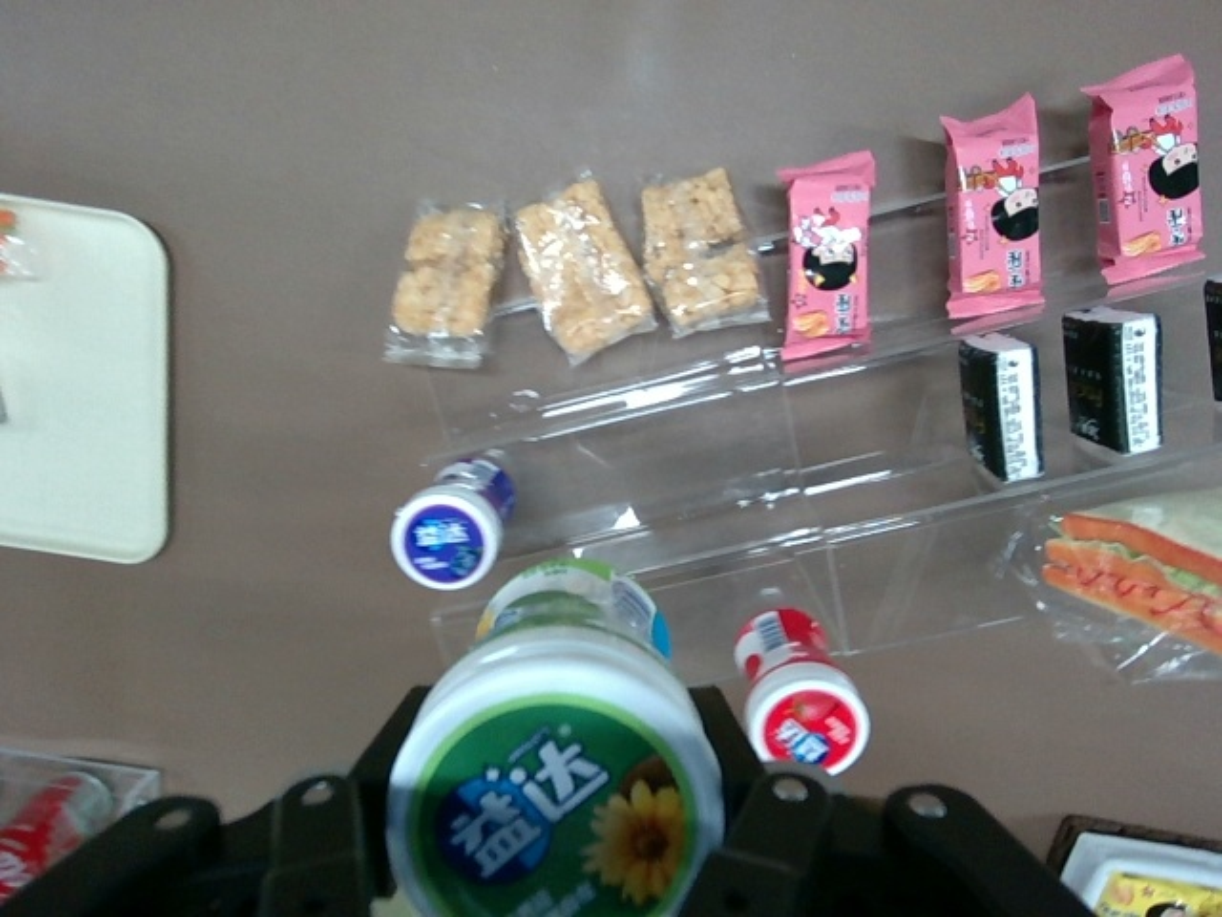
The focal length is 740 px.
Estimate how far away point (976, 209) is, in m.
0.439
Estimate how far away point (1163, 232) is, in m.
0.443
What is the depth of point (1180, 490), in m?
0.392
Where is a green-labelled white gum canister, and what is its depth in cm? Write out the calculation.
Pixel: (558, 774)
Endpoints: (406, 739), (706, 736)
Size in the image = √((706 − 406)² + (739 − 736)²) = 300 px
True size ≈ 4.7 cm
Depth = focal length × true size ÷ size in the image = 740 × 4.7 ÷ 300 = 11.6 cm
